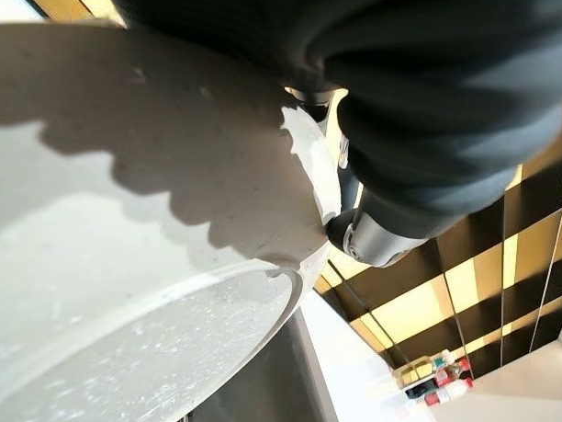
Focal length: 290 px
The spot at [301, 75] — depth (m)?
0.085 m

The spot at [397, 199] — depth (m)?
0.073 m

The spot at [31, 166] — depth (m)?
0.050 m

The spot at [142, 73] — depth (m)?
0.063 m

